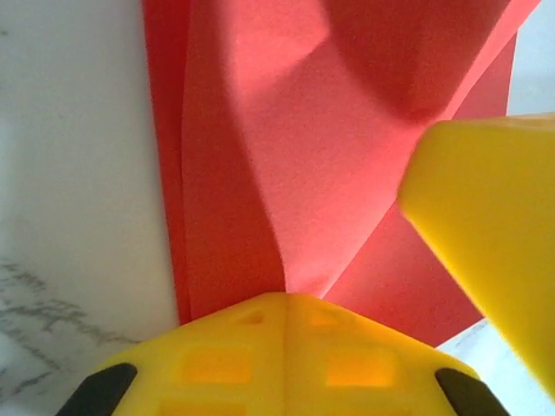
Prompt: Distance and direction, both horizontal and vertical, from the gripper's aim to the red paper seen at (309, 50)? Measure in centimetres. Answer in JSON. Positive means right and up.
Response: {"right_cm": 0.3, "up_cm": 5.5}

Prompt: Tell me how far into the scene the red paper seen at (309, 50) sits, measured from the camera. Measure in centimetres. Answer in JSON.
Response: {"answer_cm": 7.1}

